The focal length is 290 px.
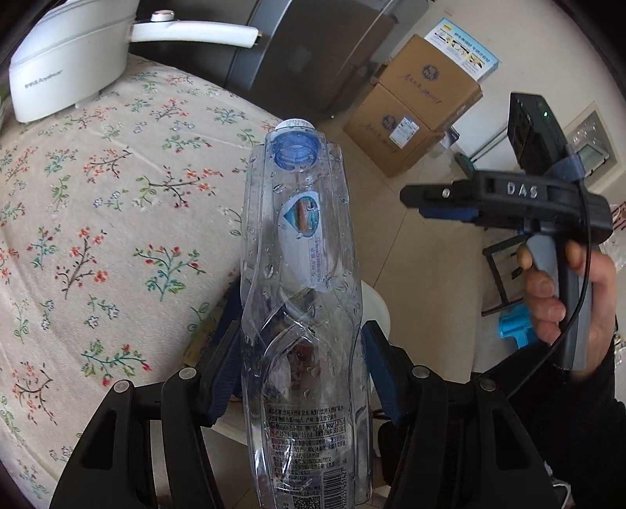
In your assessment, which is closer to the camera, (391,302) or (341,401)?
(341,401)

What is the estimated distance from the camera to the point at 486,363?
82.5 cm

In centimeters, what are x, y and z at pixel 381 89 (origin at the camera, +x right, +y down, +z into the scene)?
(30.9, -71.5, 76.6)

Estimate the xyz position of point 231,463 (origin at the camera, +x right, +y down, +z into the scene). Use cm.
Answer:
(-13.3, 35.8, 30.9)

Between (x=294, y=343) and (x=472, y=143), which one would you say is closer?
(x=294, y=343)

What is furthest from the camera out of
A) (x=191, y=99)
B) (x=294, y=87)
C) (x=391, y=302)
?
(x=391, y=302)

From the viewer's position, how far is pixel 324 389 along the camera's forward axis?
8.3cm

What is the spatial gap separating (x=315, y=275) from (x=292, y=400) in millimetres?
50

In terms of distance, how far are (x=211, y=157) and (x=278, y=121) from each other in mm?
129

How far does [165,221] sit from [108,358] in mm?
114

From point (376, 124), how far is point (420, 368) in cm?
105.5

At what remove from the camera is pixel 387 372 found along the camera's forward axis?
7.0cm

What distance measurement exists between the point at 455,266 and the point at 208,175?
3.611 ft

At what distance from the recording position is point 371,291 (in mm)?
295

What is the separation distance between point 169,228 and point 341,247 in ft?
0.461

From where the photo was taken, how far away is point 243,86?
14.98 inches

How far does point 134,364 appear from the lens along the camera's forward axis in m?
0.118

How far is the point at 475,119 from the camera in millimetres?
1593

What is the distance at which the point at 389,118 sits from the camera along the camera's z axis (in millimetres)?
820

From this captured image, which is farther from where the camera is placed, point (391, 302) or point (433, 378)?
point (391, 302)

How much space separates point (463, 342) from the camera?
78.4cm

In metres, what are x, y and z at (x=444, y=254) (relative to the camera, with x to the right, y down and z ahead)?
(0.619, -0.043, 0.952)

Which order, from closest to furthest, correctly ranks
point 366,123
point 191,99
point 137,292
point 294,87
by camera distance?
point 137,292
point 191,99
point 294,87
point 366,123
